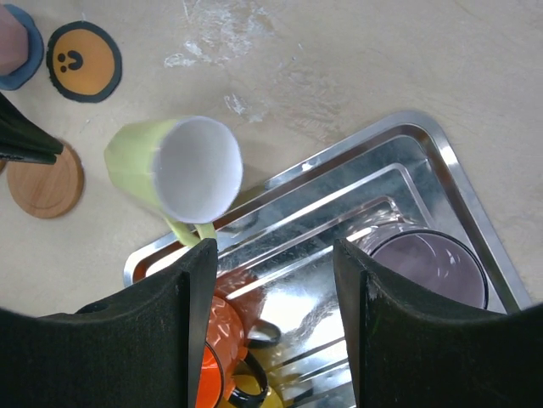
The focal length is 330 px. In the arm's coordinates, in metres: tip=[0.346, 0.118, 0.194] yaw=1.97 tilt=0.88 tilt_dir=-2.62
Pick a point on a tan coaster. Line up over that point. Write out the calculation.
Tan coaster: at (46, 187)
Where the gripper would land: (303, 220)
Offset right in the picture ≈ -0.281 m
Offset up in the picture ≈ 0.036 m
Picture right, in the arm's axes = (cos(yaw), sin(yaw)) = (cos(1.97), sin(1.97)) = (-0.389, 0.921)
Picture up, in the arm's axes = (-sin(yaw), cos(yaw)) = (-0.921, -0.389)
Move = offset right × picture right + offset up × picture up = -0.281 × (-0.389, 0.921) + 0.036 × (-0.921, -0.389) = (0.076, -0.273) m
New position = tip + move = (0.346, 0.118) + (0.076, -0.273) = (0.422, -0.155) m
Length of the move = √(0.076² + (-0.273)²) = 0.283 m
Already lined up (within 0.02 m)? 0.283 ≥ 0.02, so no
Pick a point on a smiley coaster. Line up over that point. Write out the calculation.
Smiley coaster: at (83, 59)
Where the gripper would land: (303, 220)
Offset right in the picture ≈ -0.233 m
Offset up in the picture ≈ 0.171 m
Picture right, in the arm's axes = (cos(yaw), sin(yaw)) = (cos(1.97), sin(1.97)) = (-0.389, 0.921)
Picture up, in the arm's axes = (-sin(yaw), cos(yaw)) = (-0.921, -0.389)
Move = offset right × picture right + offset up × picture up = -0.233 × (-0.389, 0.921) + 0.171 × (-0.921, -0.389) = (-0.067, -0.281) m
New position = tip + move = (0.346, 0.118) + (-0.067, -0.281) = (0.279, -0.163) m
Length of the move = √((-0.067)² + (-0.281)²) = 0.289 m
Already lined up (within 0.02 m)? 0.289 ≥ 0.02, so no
